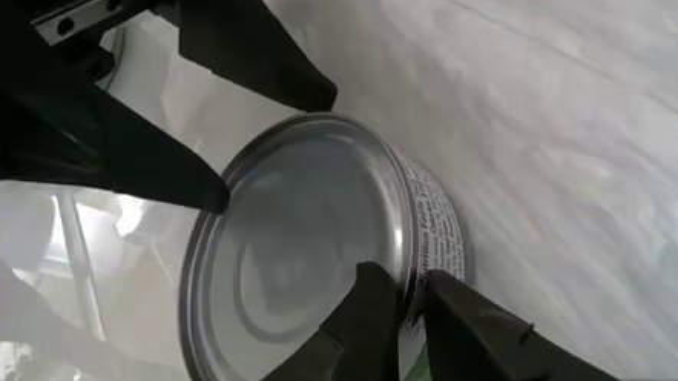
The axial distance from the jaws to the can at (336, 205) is 21 millimetres.
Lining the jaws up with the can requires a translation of 17 millimetres left and 11 millimetres up.
